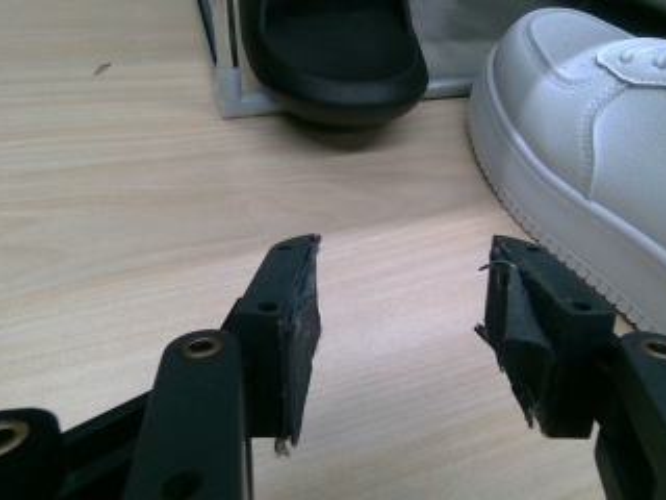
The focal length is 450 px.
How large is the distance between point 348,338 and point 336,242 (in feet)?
0.150

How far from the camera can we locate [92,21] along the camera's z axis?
310 mm

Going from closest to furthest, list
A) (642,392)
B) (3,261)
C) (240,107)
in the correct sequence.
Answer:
(642,392) < (3,261) < (240,107)

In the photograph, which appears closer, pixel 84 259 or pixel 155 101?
pixel 84 259

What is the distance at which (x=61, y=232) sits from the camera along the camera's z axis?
0.604ft

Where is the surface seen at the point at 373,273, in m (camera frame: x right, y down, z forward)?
(0.016, 0.009, 0.179)

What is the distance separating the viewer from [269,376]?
0.247 feet

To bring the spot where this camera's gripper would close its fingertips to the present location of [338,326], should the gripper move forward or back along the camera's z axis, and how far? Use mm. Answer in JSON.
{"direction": "forward", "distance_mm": 49}

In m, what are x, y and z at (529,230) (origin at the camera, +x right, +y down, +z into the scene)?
(0.088, -0.009, 0.196)

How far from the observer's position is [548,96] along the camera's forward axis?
7.36 inches

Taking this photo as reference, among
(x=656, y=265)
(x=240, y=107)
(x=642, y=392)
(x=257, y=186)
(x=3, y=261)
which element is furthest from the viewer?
(x=240, y=107)

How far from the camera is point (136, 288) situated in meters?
0.168

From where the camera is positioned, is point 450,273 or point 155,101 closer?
point 450,273

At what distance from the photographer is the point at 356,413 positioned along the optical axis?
140mm

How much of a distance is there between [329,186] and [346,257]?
44 millimetres

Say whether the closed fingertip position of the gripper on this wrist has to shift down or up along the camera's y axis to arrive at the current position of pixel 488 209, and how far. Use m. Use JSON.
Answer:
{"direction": "up", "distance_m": 0.027}

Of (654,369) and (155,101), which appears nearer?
(654,369)

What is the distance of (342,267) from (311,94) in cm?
8.1

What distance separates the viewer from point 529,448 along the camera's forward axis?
5.30 inches

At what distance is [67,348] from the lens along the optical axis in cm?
15.1

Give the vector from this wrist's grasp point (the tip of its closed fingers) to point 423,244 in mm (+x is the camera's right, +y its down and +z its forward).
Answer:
(21, -10, 78)

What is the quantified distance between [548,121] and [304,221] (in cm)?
11.1

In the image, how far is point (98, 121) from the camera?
0.770 ft

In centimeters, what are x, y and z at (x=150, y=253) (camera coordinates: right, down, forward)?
(-7.0, 0.1, 18.0)

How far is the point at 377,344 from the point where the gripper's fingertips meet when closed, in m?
0.052

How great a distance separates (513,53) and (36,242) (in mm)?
225

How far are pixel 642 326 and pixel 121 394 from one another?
0.182 metres
